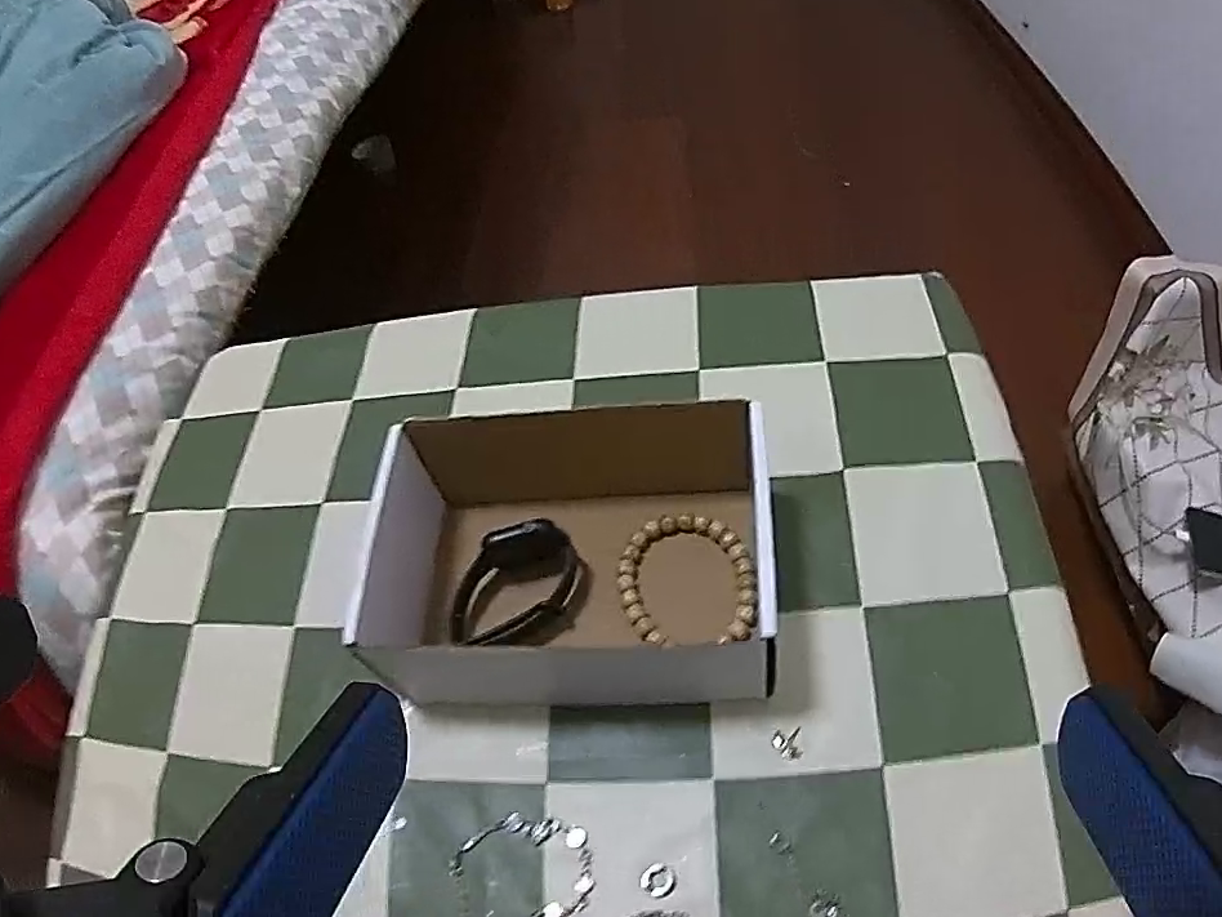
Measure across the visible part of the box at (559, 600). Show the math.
True size ≈ 13.9 cm
Endpoints: (549, 412), (565, 705)
Size in the image = √((565 − 549)² + (705 − 412)²) = 293 px
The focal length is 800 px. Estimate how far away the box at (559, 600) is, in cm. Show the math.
Depth = focal length × true size ÷ size in the image = 800 × 13.9 ÷ 293 = 38.0 cm
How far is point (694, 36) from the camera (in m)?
1.727
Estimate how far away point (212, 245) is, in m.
0.614
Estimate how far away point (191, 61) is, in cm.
79.1
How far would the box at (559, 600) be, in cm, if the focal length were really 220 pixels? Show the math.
Depth = focal length × true size ÷ size in the image = 220 × 13.9 ÷ 293 = 10.4 cm
